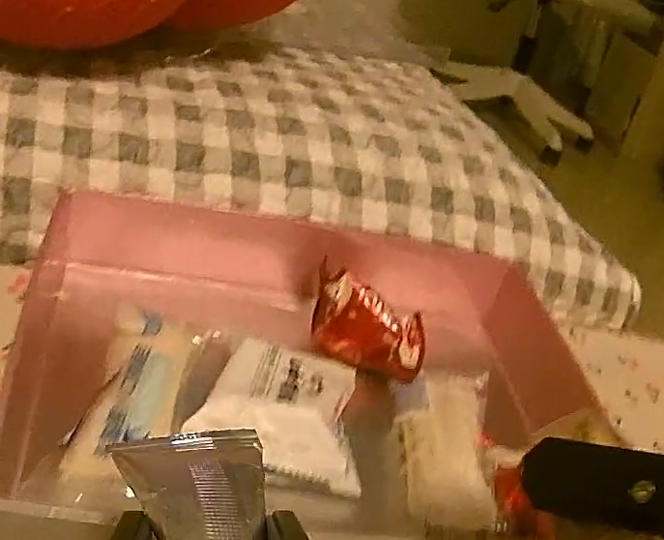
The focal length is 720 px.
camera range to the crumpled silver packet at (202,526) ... 13 cm
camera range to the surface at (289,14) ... 65 cm
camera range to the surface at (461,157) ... 46 cm
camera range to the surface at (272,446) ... 26 cm
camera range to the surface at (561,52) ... 232 cm
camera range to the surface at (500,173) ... 47 cm
